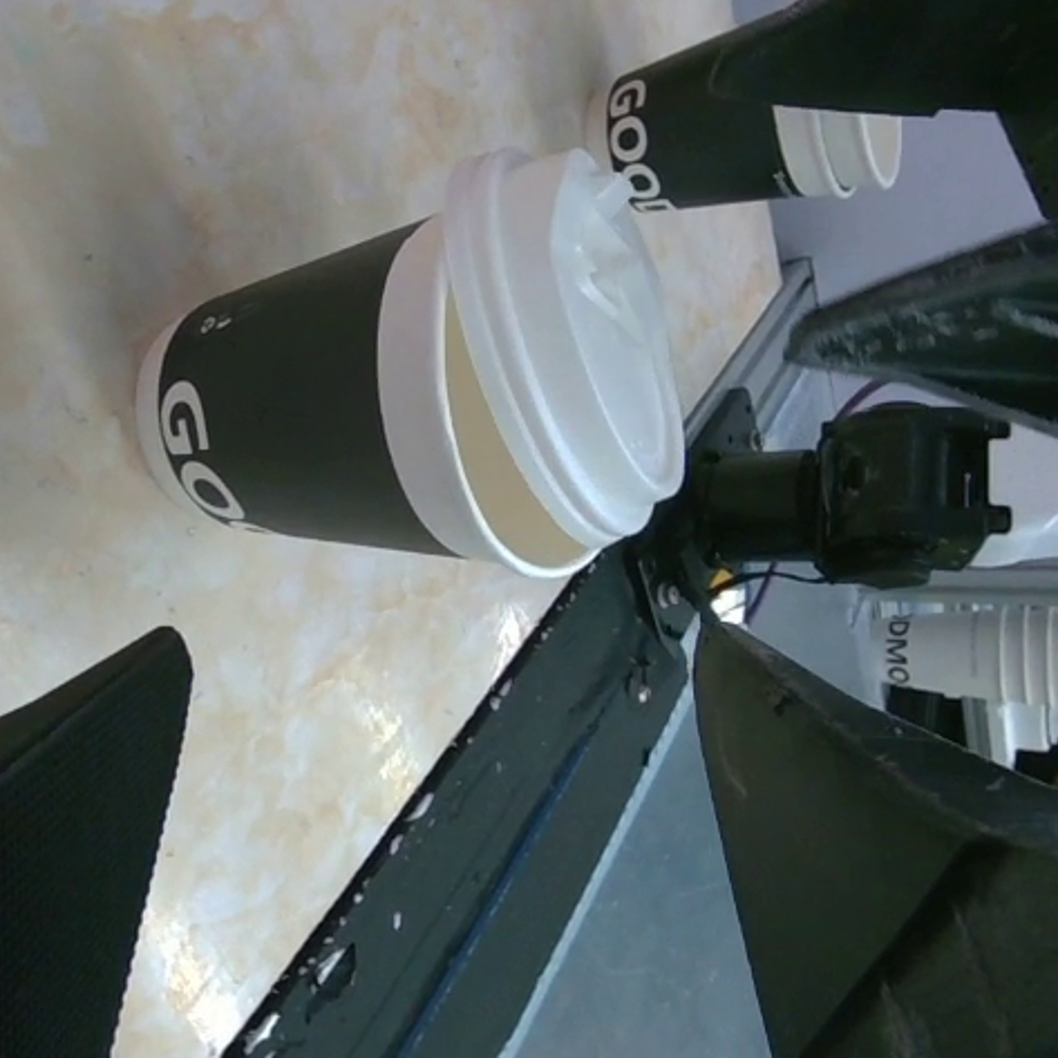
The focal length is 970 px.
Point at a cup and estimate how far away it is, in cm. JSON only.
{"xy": [408, 399], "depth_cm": 18.6}
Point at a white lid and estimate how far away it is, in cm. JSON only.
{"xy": [546, 253], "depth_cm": 18.1}
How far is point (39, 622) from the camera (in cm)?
23.3
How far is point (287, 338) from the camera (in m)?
0.213
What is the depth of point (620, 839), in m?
0.473
